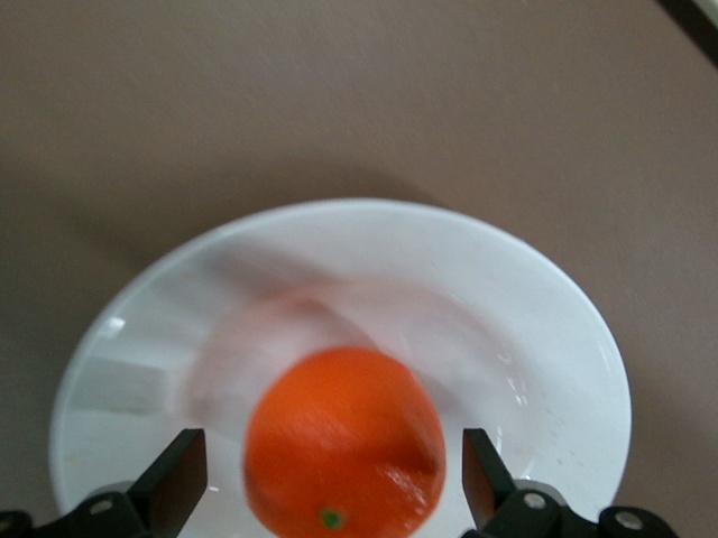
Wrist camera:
<question>From the viewpoint of this shot, is the orange at (342, 443) under 30 cm away? (Y/N)</question>
<answer>Y</answer>
<question>From the viewpoint of this shot, is the plate at (450, 279) under 28 cm away? (Y/N)</question>
<answer>Y</answer>
<question>From the viewpoint of this shot, is the spot at (615, 141) under 40 cm away? (Y/N)</question>
<answer>Y</answer>
<question>From the viewpoint of this shot, is the spot at (318, 471) under 20 cm away? (Y/N)</question>
<answer>Y</answer>
<question>From the viewpoint of this shot, is the spot at (384, 281) under 21 cm away? (Y/N)</question>
<answer>Y</answer>
<question>From the viewpoint of this shot, is the spot at (334, 172) under 9.6 cm away? (Y/N)</question>
<answer>N</answer>
<question>Need depth of the spot at (62, 331) from the camera. I need it in centimetres. Use a full sentence.</question>
<answer>From where the picture was taken, the spot at (62, 331) is about 17.9 cm away.</answer>
<question>What is the distance between the camera and the spot at (285, 102), in centimetres? Use a full sentence.</question>
<answer>The camera's distance to the spot at (285, 102) comes out to 15.7 cm.</answer>
